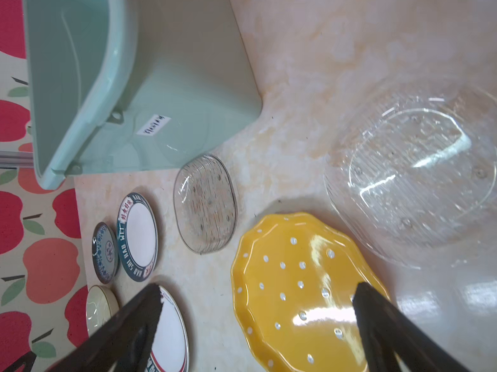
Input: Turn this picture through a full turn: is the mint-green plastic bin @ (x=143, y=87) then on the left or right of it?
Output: Left
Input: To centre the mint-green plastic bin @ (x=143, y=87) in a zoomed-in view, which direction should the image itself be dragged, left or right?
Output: Right
